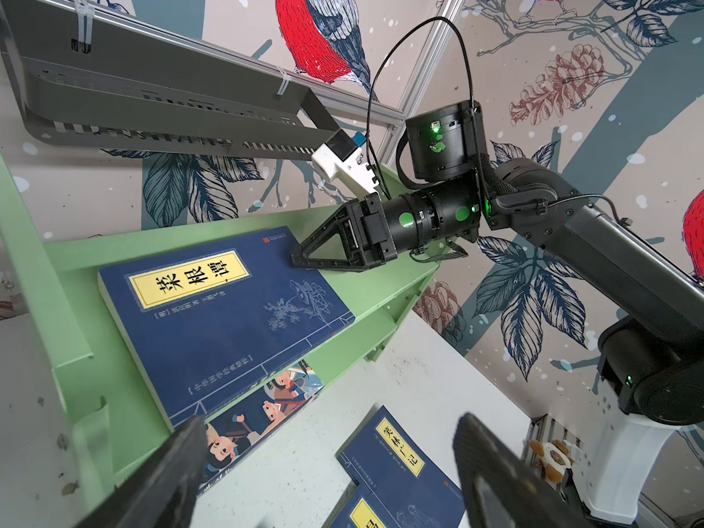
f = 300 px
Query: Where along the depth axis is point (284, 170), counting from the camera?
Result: Looks like 70.3cm.
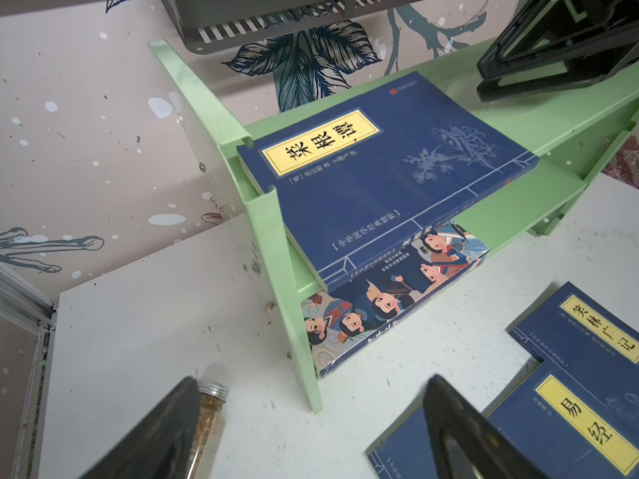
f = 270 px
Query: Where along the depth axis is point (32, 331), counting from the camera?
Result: Looks like 48.3cm.
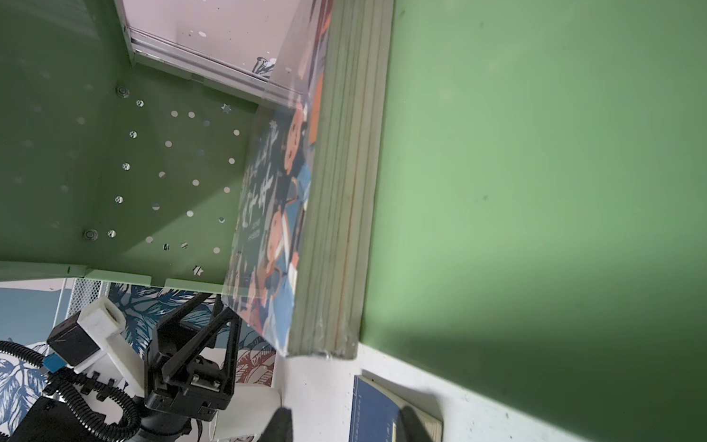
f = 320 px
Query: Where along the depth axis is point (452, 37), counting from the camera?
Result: Looks like 9.4cm.
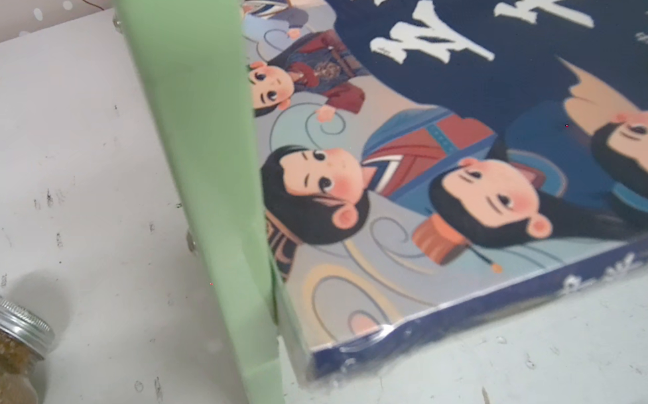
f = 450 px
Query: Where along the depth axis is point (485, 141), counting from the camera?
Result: Looks like 11.8cm.
